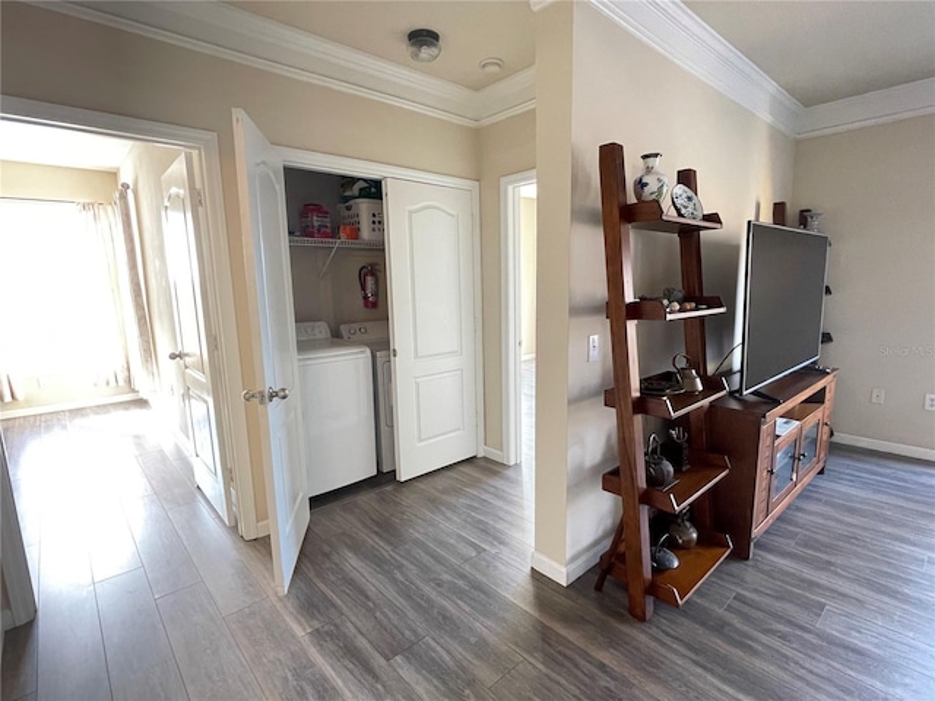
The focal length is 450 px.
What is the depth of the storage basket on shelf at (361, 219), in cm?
317.2
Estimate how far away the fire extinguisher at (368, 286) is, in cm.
347.1
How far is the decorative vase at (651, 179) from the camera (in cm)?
181.3
